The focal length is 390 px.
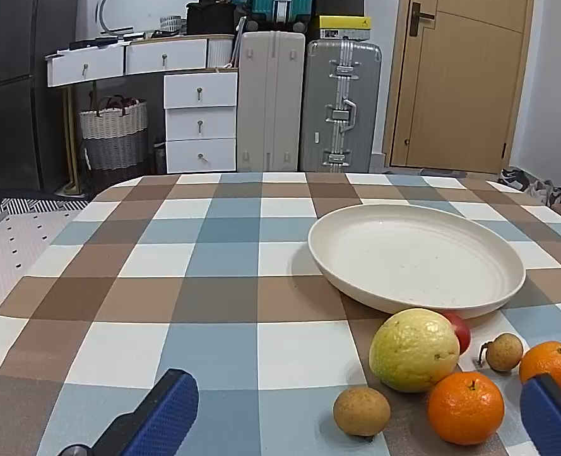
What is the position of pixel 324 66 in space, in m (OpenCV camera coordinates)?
(0.205, -0.868, 1.955)

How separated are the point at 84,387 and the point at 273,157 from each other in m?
1.96

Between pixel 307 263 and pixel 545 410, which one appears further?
pixel 307 263

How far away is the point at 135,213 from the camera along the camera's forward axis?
0.55 meters

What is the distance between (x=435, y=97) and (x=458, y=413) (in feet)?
9.70

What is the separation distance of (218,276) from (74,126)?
2.36 meters

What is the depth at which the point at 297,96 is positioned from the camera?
2.00 meters

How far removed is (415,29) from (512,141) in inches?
51.18

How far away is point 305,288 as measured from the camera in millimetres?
374

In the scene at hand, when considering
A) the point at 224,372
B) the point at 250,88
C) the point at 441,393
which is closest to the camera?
the point at 441,393

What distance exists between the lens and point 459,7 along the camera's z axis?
2.37 m

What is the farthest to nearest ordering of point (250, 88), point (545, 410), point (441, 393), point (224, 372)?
point (250, 88) → point (224, 372) → point (441, 393) → point (545, 410)

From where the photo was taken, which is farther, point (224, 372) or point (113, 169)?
point (113, 169)

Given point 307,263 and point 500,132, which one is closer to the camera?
point 307,263

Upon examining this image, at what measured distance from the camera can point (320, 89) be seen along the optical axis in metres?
2.01

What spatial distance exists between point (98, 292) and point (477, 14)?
10.248 feet

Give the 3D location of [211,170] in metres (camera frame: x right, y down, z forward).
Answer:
(-0.385, -0.318, 2.113)

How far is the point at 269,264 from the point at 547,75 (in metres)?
3.13

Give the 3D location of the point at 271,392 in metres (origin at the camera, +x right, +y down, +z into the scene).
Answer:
(-0.009, 0.112, 0.251)

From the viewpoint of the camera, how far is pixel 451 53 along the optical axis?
2.54m

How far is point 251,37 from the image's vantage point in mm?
1820

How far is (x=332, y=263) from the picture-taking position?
397mm

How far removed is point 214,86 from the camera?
189.9 cm
